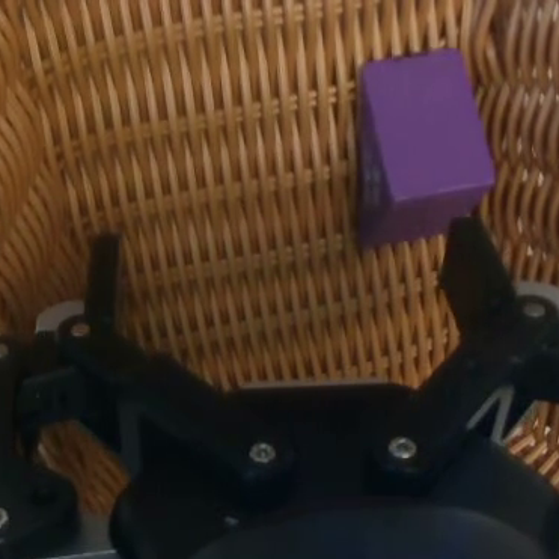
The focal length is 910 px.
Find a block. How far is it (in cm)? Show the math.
Pixel: (422, 143)
Endpoints: (400, 57), (431, 235)
Apparent size = √((431 − 400)² + (235 − 57)²) = 181 px
Physical size ≈ 5.7 cm
Distance from the camera = focal length × physical size ÷ apparent size = 910 × 5.7 ÷ 181 = 28.7 cm
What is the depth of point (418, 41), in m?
0.268
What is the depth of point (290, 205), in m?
0.298
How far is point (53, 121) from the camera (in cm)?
27.7
